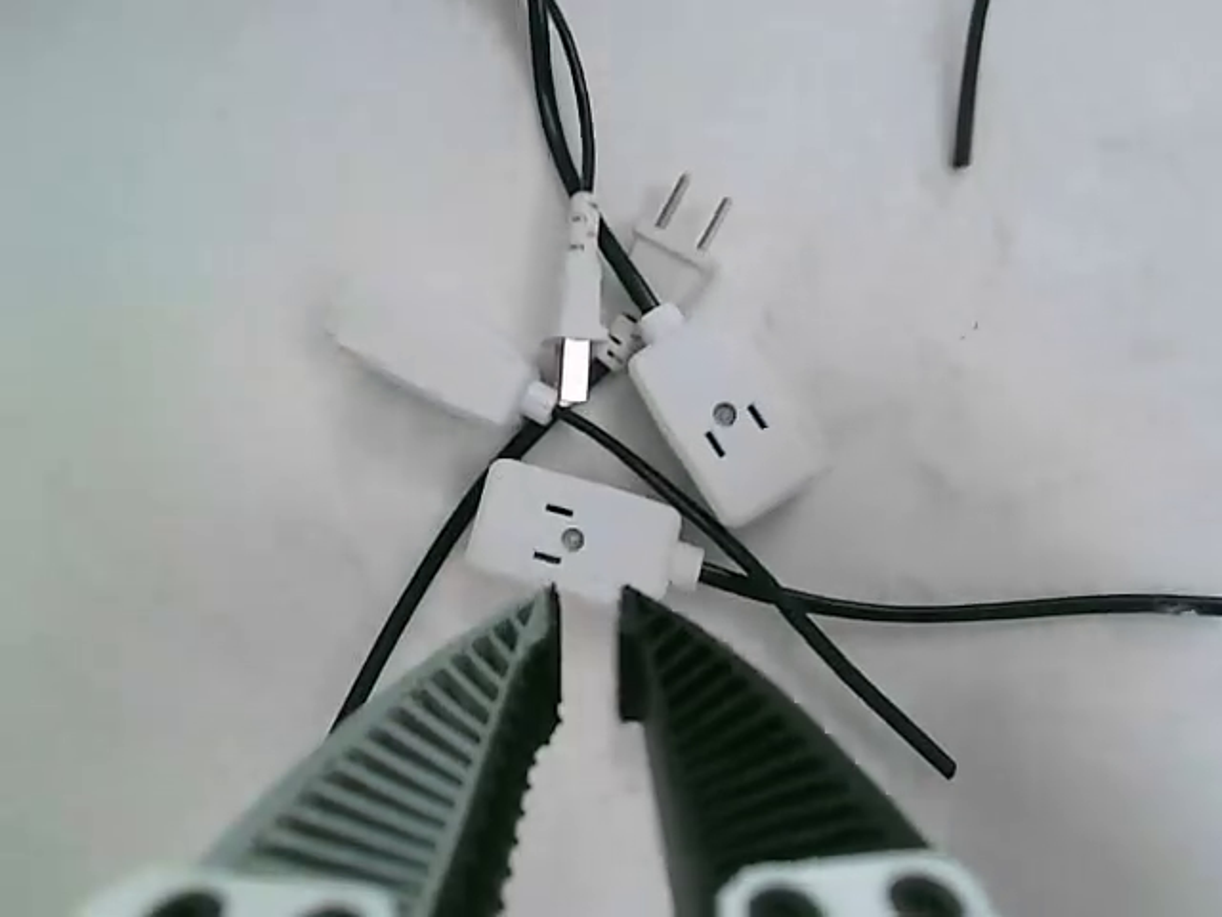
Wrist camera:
To grasp the plug seen at (548, 526), the gripper must open about 1.0 inches.
The scene depth at the plug seen at (548, 526) is 7.8 inches.
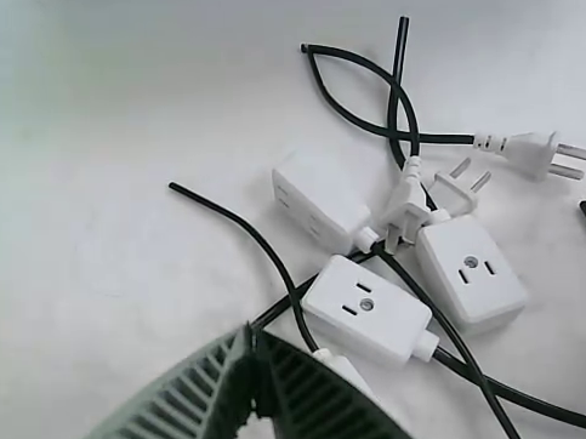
To grasp the white socket block seen at (369, 314), the gripper must open about 1.1 inches.
The scene depth at the white socket block seen at (369, 314) is 8.1 inches.
